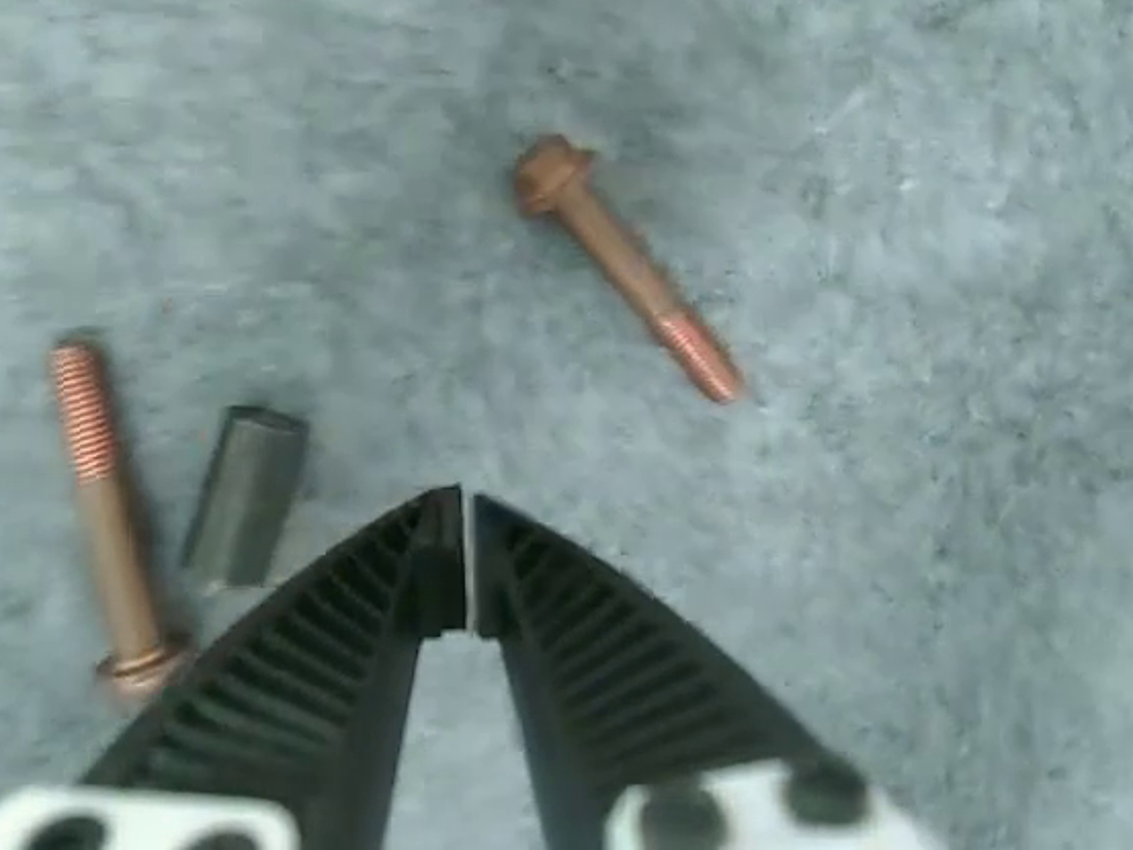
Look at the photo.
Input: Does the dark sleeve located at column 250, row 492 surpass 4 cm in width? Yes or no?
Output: No
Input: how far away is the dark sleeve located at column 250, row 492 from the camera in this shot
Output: 18.6 cm
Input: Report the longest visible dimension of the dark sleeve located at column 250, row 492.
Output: 3.6 cm
